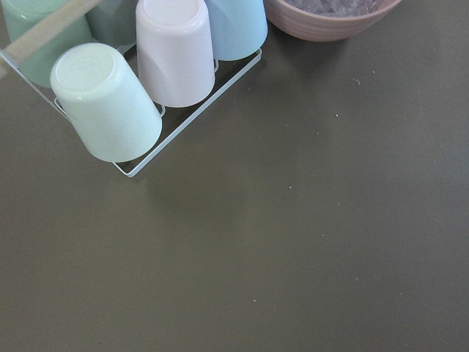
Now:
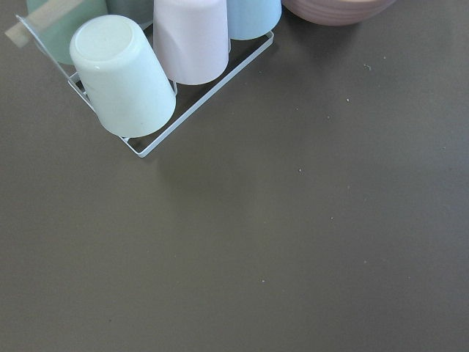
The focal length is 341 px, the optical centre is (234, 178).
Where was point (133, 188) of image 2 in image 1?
[121, 209]
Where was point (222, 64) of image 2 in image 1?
[208, 86]
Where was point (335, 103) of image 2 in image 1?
[325, 119]
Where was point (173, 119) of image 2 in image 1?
[161, 138]
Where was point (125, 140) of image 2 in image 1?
[113, 162]
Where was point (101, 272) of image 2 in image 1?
[91, 295]
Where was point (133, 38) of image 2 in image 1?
[115, 67]
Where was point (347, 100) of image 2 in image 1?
[337, 115]
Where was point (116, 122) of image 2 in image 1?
[100, 148]
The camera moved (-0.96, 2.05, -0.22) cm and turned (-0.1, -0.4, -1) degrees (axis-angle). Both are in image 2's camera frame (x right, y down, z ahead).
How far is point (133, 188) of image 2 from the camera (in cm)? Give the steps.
In image 1: (121, 209)
Lens distortion: small
Without the rotation = (121, 209) rotated by (0.1, 0.4, 1) degrees = (123, 206)
Parallax in y = 206 - 188 = 18 px
Pixels from centre = 206 - 178 = 28 px
Depth = (focal length * move down - pixels from centre * move ahead) / parallax = (341 * 2.05 - 28 * (-0.22)) / 18 = (699.05 - (-6.16)) / 18 = 705.21 / 18 = 39.2 cm
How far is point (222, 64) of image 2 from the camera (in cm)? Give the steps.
In image 1: (208, 86)
Lens distortion: small
Without the rotation = (208, 86) rotated by (0.1, 0.4, 1) degrees = (212, 85)
Parallax in y = 85 - 64 = 21 px
Pixels from centre = 85 - 178 = -93 px
Depth = (focal length * move down - pixels from centre * move ahead) / parallax = (341 * 2.05 - (-93) * (-0.22)) / 21 = (699.05 - 20.46) / 21 = 678.59 / 21 = 32.3 cm
